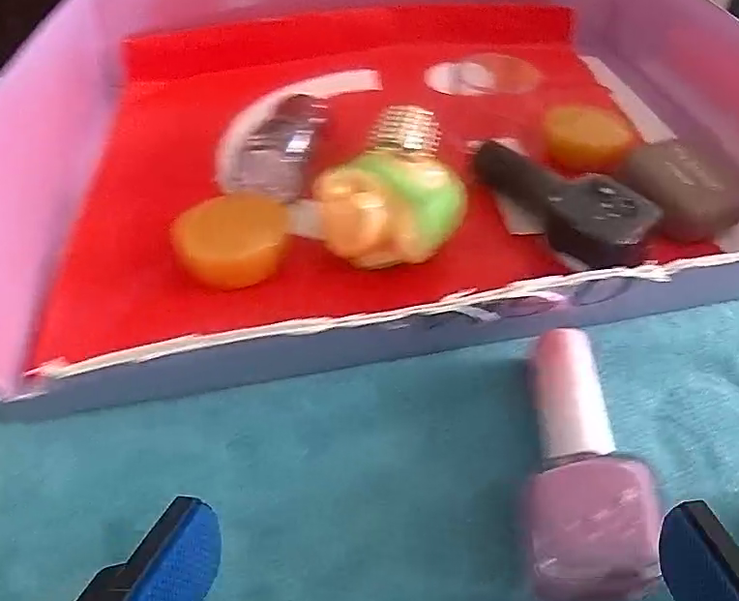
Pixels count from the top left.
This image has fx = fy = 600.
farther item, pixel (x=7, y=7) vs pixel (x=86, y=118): pixel (x=7, y=7)
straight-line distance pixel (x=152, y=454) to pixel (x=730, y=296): 19.6 cm
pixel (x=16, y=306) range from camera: 17.2 cm
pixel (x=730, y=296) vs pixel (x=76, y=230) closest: pixel (x=730, y=296)
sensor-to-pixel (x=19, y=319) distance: 17.2 cm
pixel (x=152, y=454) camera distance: 15.6 cm
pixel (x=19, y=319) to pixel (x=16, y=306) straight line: 0.5 cm
